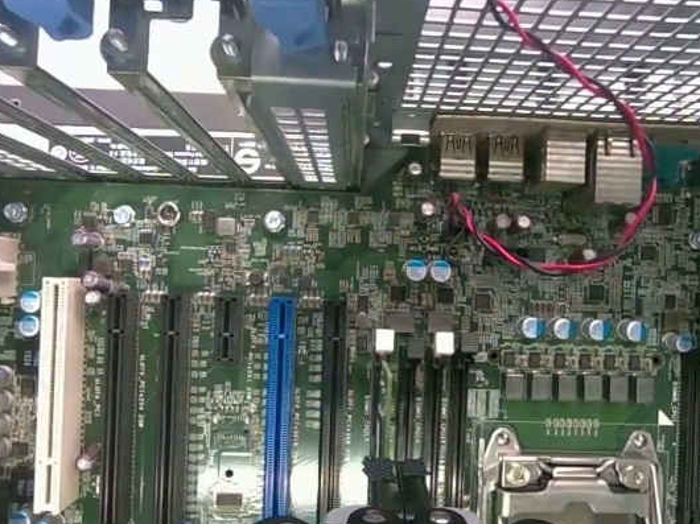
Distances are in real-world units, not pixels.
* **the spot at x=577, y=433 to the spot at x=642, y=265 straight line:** 7.3 cm
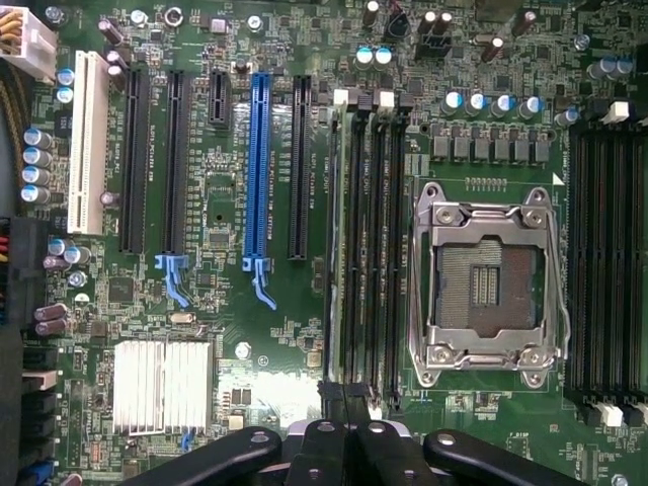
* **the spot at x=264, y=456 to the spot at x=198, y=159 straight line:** 15.6 cm
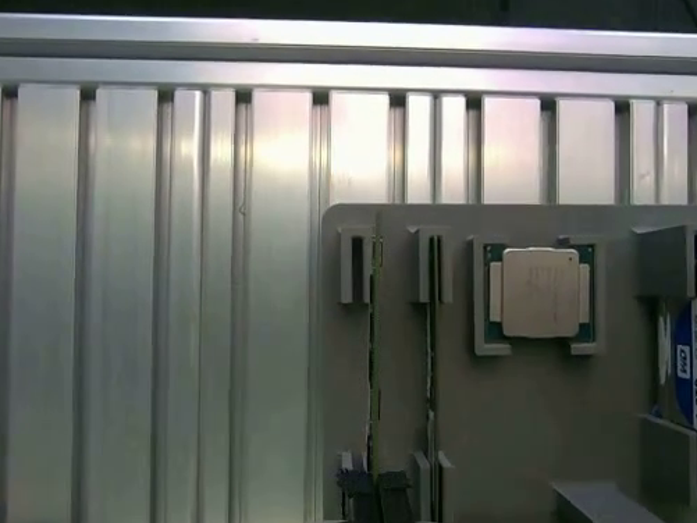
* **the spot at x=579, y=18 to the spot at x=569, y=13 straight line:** 2.4 cm
